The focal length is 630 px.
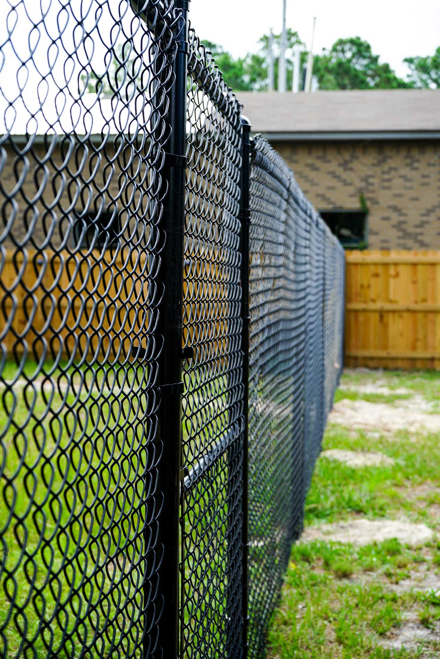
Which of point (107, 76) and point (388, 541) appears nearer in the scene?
point (107, 76)

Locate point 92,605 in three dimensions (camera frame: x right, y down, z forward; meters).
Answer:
(-0.21, 0.46, 1.07)

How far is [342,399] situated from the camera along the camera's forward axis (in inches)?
355

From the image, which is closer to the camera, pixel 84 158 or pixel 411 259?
pixel 84 158

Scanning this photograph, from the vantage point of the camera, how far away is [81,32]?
3.26 feet

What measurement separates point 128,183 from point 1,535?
648mm

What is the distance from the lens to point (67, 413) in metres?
0.93

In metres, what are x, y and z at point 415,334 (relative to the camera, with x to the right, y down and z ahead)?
(3.80, 0.09, 12.34)

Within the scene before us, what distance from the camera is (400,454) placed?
6062mm

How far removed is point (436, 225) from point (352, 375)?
610cm

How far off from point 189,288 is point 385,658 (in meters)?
2.07

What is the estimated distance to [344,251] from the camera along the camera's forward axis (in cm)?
1457

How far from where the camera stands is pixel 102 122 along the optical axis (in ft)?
3.67

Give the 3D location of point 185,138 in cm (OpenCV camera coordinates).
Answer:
(-8, -45, 149)

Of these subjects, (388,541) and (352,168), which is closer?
(388,541)

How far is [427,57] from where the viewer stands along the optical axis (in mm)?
51000

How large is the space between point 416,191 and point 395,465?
11606 millimetres

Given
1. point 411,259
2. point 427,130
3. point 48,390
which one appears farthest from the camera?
point 427,130

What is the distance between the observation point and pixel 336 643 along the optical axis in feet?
9.64

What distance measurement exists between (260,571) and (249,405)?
78 centimetres

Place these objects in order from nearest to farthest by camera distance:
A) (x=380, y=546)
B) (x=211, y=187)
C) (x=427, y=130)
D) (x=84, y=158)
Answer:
(x=84, y=158) → (x=211, y=187) → (x=380, y=546) → (x=427, y=130)

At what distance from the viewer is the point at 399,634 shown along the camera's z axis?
3.03 m

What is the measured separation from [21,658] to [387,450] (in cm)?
445
